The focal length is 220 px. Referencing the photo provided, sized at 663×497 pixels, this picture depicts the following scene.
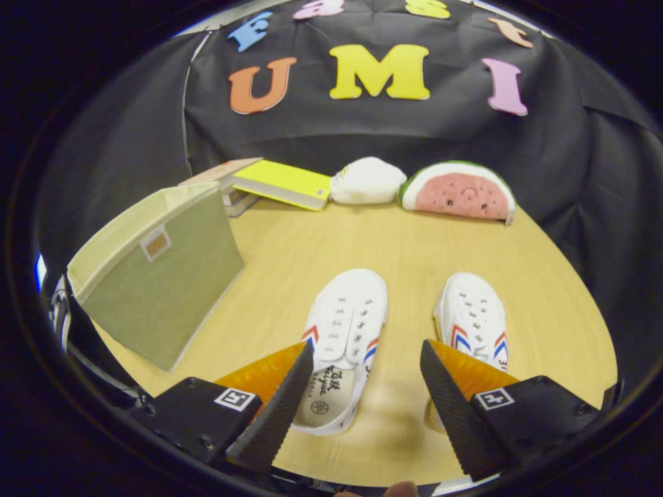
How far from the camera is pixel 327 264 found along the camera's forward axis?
35.5 cm

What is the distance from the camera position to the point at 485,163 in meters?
0.626

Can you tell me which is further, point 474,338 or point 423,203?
point 423,203

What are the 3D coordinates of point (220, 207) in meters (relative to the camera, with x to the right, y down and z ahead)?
(-0.168, -0.070, 0.298)

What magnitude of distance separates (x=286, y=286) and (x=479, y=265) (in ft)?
0.998

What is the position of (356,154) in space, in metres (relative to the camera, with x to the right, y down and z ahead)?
(0.080, -0.398, 0.749)

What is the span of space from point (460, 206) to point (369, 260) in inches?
11.04

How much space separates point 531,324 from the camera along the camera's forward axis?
0.586ft

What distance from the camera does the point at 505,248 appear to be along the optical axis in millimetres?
321

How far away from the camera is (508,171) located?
60.8cm

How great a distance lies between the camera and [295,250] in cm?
40.6

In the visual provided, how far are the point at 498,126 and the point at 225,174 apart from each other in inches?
36.62

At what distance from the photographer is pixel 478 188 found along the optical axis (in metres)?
0.400

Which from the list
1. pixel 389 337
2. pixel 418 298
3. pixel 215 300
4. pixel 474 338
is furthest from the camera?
pixel 215 300

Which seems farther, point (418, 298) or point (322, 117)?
point (322, 117)

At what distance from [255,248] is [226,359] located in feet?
0.876

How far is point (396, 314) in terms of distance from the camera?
247 millimetres

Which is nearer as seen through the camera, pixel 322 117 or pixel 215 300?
pixel 215 300

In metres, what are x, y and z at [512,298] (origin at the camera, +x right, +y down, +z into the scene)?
(0.247, 0.080, 0.225)

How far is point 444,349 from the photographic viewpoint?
0.370 ft

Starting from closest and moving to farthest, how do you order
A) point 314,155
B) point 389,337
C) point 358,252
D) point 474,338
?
point 474,338 < point 389,337 < point 358,252 < point 314,155

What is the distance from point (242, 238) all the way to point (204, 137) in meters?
0.816

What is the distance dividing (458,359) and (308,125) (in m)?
0.884
